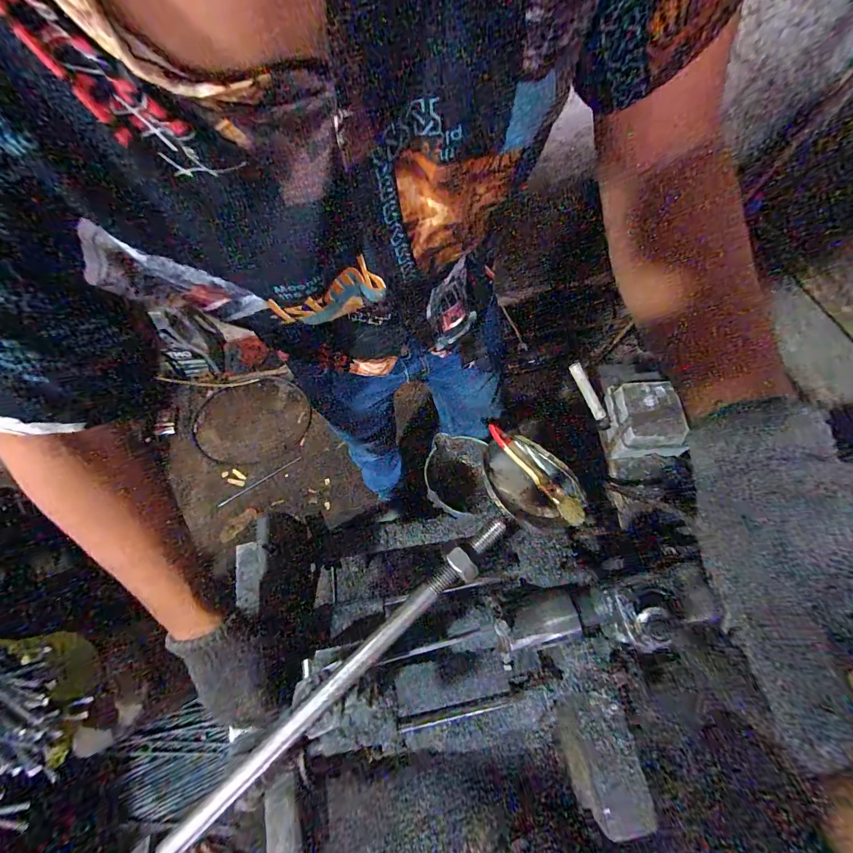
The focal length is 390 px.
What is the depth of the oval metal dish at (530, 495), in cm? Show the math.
Edges: (483, 452), (585, 520)
Physical span parallel to the image plane ≈ 16.7 cm
Span in the image = sqrt((585 - 483)^2 + (520 - 452)^2) = 123 px
Distance from the camera = focal length * physical span / span in the image = 390 * 16.7 / 123 = 53.0 cm
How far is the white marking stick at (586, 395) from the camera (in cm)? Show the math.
Edges: (572, 363), (604, 421)
Physical span parallel to the image plane ≈ 11.5 cm
Span in the image = sqrt((604 - 572)^2 + (421 - 363)^2) = 66 px
Distance from the camera = focal length * physical span / span in the image = 390 * 11.5 / 66 = 68.0 cm
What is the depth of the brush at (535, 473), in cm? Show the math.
Edges: (489, 424), (584, 523)
Physical span parallel to the image plane ≈ 19.3 cm
Span in the image = sqrt((584 - 489)^2 + (523 - 424)^2) = 137 px
Distance from the camera = focal length * physical span / span in the image = 390 * 19.3 / 137 = 54.9 cm
